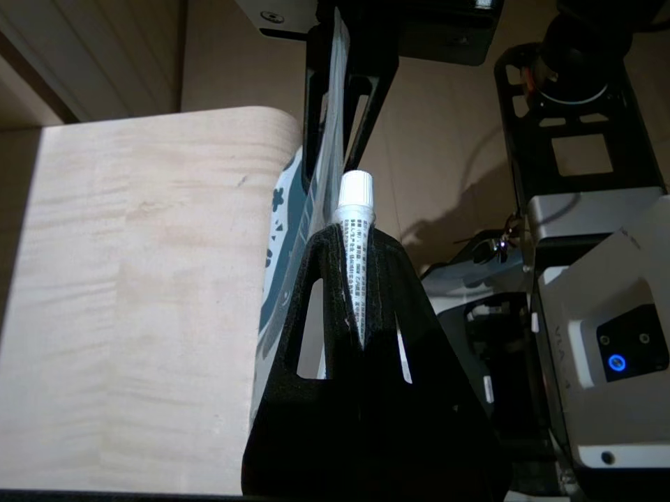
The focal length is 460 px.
Prompt: Is the separation between point (25,375) and the camera under 0.4 m? Return JSON.
Response: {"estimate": true}

Prompt: Distance of the tube at (355,229) from the lens (metres)? Return JSON.
Response: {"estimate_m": 0.114}

Prompt: Point (132,330) is how far from the camera (metres)? Return JSON.
Response: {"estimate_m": 0.299}

Prompt: Identify whichever of point (537,120) and point (210,273) lies farther from the camera. Return JSON.
Response: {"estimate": "point (537,120)"}

Prompt: Is point (13,275) further away from the camera than point (650,466)? Return JSON.
Response: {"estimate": false}

Prompt: Is point (146,370) less than 0.2 m from the camera? Return JSON.
Response: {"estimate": false}

Prompt: Give the 3D distance separating point (537,120) and point (132,330). I need it in metres. Return JSON.
Response: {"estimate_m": 0.517}

